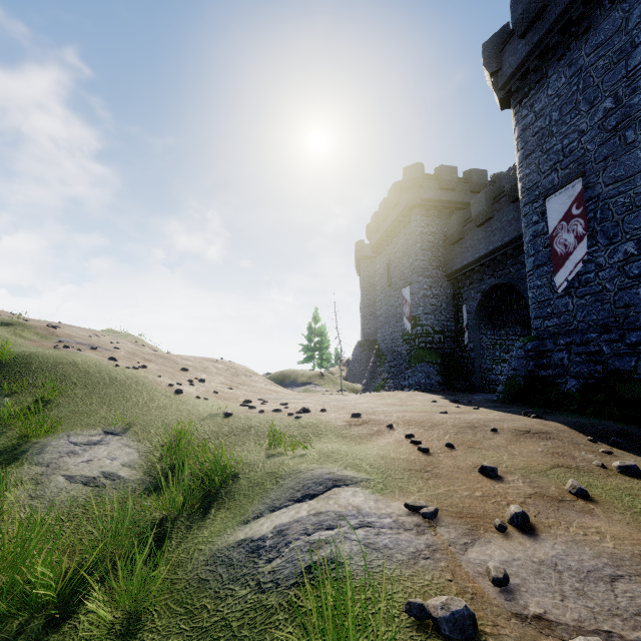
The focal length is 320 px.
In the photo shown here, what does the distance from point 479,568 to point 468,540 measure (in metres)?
0.42

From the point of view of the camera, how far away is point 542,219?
1298 cm

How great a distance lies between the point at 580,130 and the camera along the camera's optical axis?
1148 cm

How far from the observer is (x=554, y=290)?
12312 mm

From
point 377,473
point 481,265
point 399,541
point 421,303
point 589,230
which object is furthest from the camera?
point 421,303

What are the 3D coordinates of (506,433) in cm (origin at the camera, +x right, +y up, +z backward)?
(404, -245, -696)

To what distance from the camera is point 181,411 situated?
9125 millimetres

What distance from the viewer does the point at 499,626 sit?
244cm

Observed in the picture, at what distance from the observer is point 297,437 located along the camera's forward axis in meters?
7.48

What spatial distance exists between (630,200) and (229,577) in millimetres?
13781

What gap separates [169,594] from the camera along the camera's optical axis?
3.66 m

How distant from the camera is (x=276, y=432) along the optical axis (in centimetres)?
715

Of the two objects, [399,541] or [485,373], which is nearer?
[399,541]

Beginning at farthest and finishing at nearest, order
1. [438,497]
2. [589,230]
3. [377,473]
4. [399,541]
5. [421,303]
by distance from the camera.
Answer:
[421,303], [589,230], [377,473], [438,497], [399,541]

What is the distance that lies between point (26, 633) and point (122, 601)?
32.1 inches

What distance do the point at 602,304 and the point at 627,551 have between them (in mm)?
9825

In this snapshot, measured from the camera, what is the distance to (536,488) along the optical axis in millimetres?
4641

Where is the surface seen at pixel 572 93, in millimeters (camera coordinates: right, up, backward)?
(9308, 8383, -11844)

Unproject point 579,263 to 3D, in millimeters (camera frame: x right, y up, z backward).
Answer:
(9088, 1986, -11250)

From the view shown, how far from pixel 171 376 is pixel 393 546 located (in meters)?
11.8

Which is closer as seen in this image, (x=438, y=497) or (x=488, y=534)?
(x=488, y=534)

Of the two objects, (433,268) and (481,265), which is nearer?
(481,265)

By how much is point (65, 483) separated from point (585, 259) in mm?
15503
